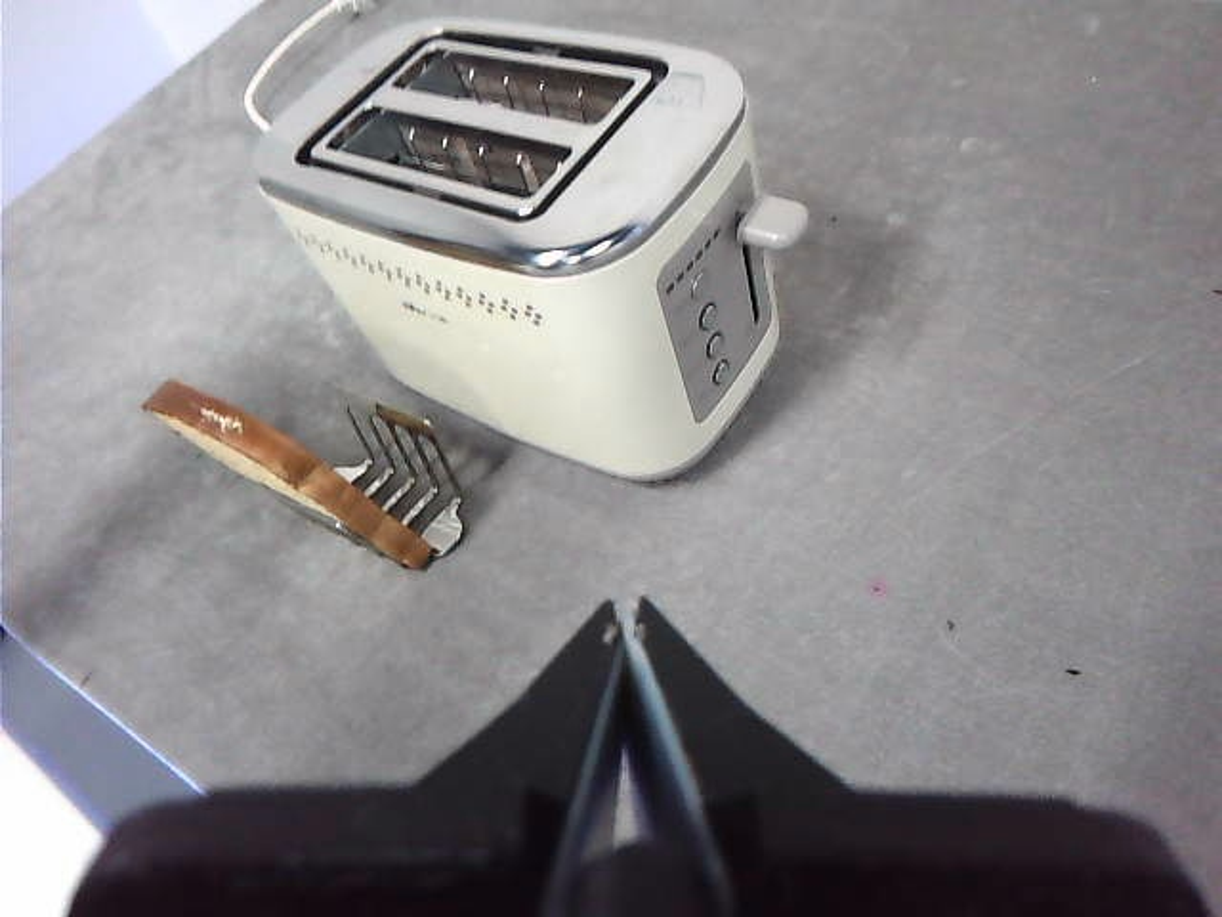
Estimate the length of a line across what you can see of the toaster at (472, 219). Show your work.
True span ≈ 27.3 cm
Opposite edges: (257, 168), (775, 291)
Span in pixels = sqrt((775 - 257)^2 + (291 - 168)^2) = 532 px
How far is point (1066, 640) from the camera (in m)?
0.39
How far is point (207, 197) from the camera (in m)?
0.78
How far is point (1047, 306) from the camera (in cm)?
49.7
